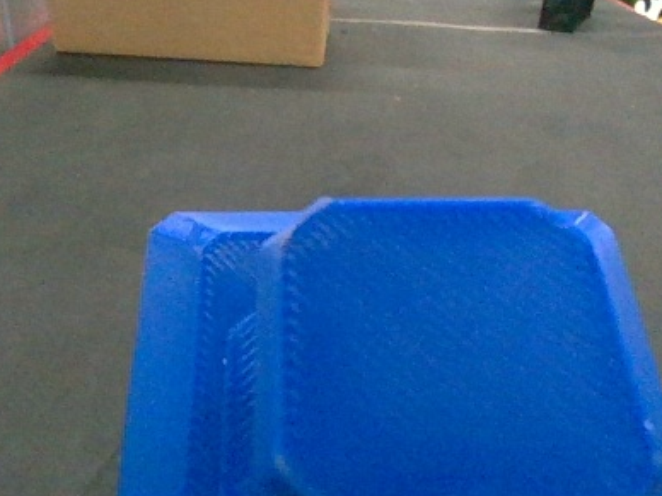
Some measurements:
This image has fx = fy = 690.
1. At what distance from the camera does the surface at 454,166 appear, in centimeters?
About 83.6 centimeters.
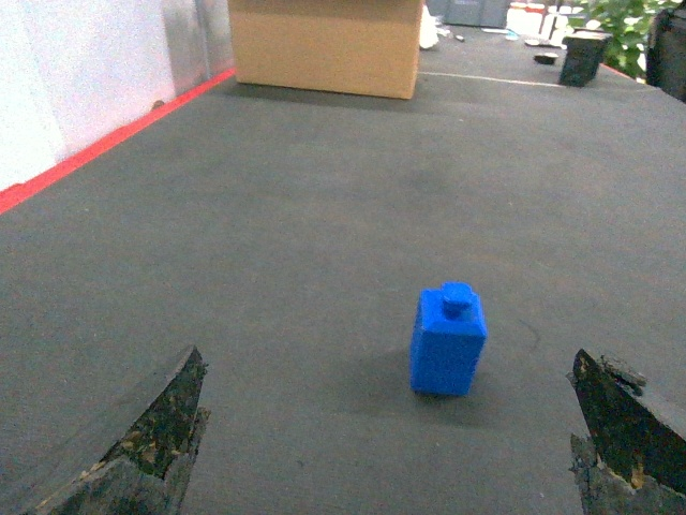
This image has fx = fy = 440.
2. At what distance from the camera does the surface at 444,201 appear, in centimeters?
About 62.4 centimeters.
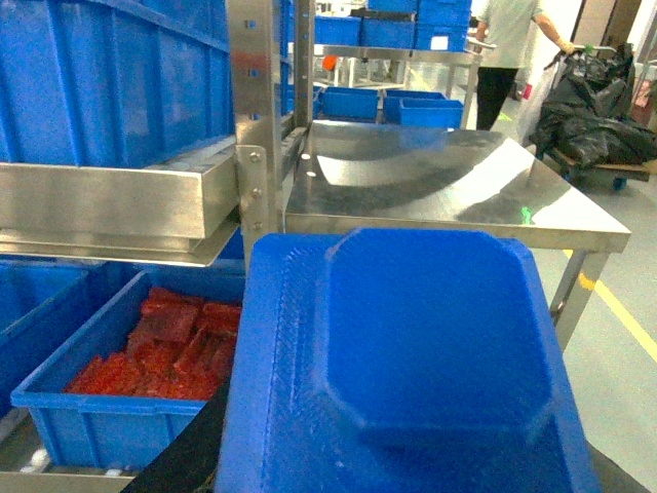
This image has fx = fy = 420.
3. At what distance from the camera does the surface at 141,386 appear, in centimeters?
About 79.6 centimeters.
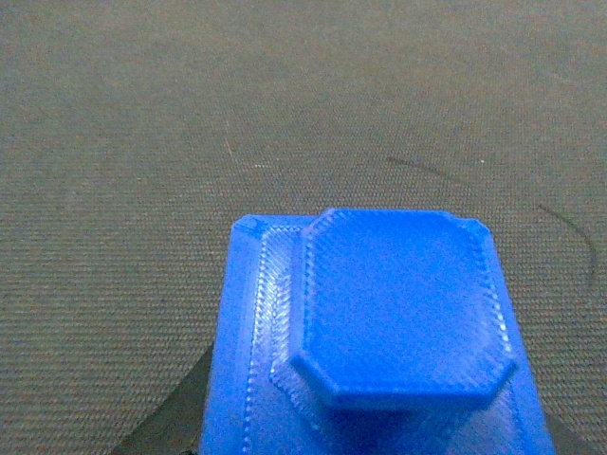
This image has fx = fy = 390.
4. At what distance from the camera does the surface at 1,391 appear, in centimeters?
About 12.7 centimeters.
